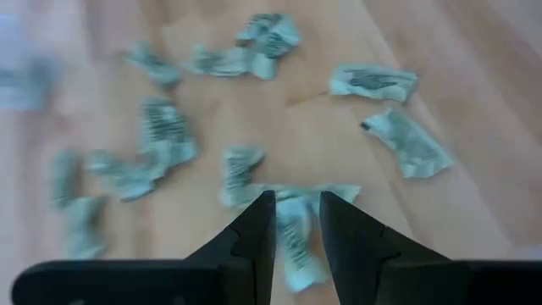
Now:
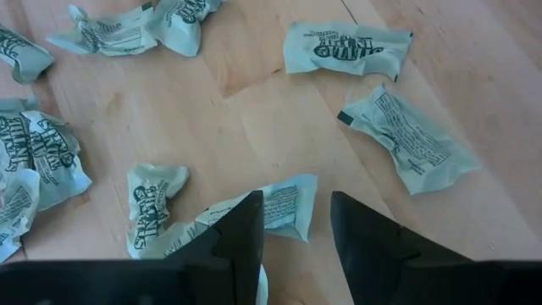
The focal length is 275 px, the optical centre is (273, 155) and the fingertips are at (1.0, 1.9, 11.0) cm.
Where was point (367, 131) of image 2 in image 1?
[379, 136]
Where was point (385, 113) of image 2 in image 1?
[393, 125]
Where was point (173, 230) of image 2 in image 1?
[251, 186]
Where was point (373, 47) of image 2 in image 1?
[389, 81]
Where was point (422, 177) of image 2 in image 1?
[414, 167]
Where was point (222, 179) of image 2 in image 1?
[282, 160]
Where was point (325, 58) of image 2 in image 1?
[356, 86]
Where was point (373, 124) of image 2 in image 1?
[384, 132]
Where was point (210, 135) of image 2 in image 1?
[276, 131]
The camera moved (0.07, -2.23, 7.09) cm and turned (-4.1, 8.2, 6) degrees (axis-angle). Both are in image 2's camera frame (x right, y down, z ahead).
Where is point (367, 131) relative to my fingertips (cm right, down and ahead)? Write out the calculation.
Same point in image 1: (379, 136)
Lens distortion: small
Corrected for the turn = (379, 136) rotated by (4.1, -8.2, -6) degrees = (333, 109)
Parallax in x = 333 - 367 = -34 px
Pixels from centre = 333 - 273 = 60 px
Depth = (focal length * move right - pixels from centre * move ahead) / parallax = (275 * 0.07 - 60 * 7.09) / (-34) = (19.25 - 425.4) / (-34) = -406.15 / (-34) = 11.9 cm
Right of the camera = (x - centre x) * depth / focal length = (367 - 273) * 11.9 / 275 = 4.1 cm
Down from the camera = (y - centre y) * depth / focal length = (131 - 155) * 11.9 / 275 = -1.0 cm
Offset = (right, down, depth) - fingertips = (4.1, -1.0, 11.9) - (1.0, 1.9, 11.0) = (3.1, -2.9, 0.9) cm
If I closed now, would that point be between the fingertips? no
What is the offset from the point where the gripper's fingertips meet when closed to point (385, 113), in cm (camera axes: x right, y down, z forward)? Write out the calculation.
Same point in image 1: (393, 125)
Lens distortion: small
Corrected for the turn = (393, 125) rotated by (4.1, -8.2, -6) degrees = (345, 97)
Parallax in x = 345 - 385 = -40 px
Pixels from centre = 345 - 273 = 72 px
Depth = (focal length * move right - pixels from centre * move ahead) / parallax = (275 * 0.07 - 72 * 7.09) / (-40) = (19.25 - 510.48) / (-40) = -491.23 / (-40) = 12.3 cm
Right of the camera = (x - centre x) * depth / focal length = (385 - 273) * 12.3 / 275 = 5.0 cm
Down from the camera = (y - centre y) * depth / focal length = (113 - 155) * 12.3 / 275 = -1.9 cm
Offset = (right, down, depth) - fingertips = (5.0, -1.9, 12.3) - (1.0, 1.9, 11.0) = (4.0, -3.8, 1.3) cm
If I closed now, would that point be between the fingertips? no
